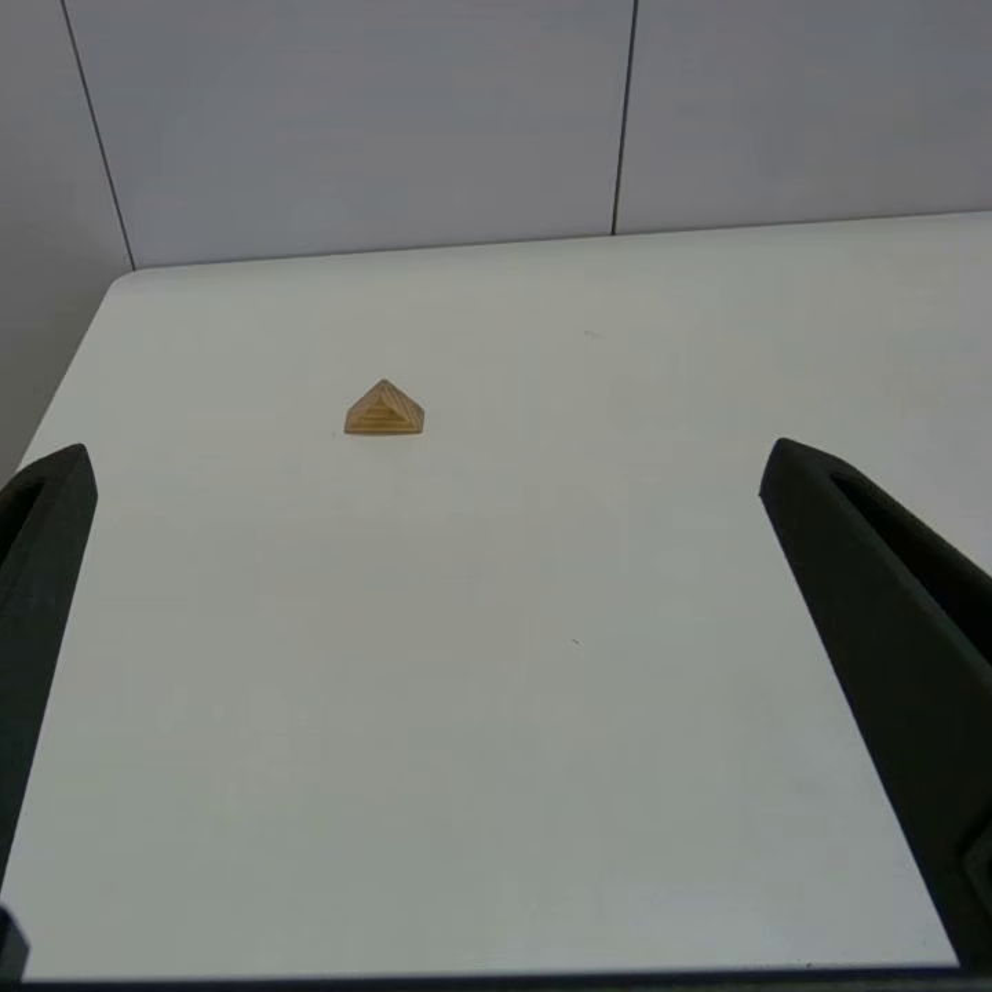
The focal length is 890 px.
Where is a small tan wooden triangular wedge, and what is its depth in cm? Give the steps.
Location: (385, 411)
Opposite edges: (352, 407), (420, 407)
Size in pixels = 420 - 352 = 68 px
True size ~ 4.2 cm
Distance = focal length * true size / size in pixels = 890 * 4.2 / 68 = 55.0 cm
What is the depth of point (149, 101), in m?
0.657
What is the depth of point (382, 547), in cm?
46.5
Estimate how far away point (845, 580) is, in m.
0.100
